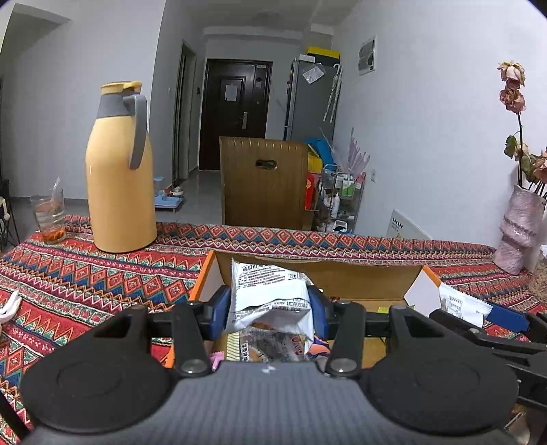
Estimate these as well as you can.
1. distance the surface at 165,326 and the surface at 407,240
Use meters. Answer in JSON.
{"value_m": 0.637}
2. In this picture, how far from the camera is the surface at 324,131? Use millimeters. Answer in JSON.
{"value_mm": 2779}
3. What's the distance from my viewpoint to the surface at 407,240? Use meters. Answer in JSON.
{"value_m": 0.592}
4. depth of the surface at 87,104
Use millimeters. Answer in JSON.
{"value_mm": 2019}
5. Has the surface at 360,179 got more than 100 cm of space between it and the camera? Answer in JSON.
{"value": true}
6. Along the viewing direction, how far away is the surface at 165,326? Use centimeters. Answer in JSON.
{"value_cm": 9.4}
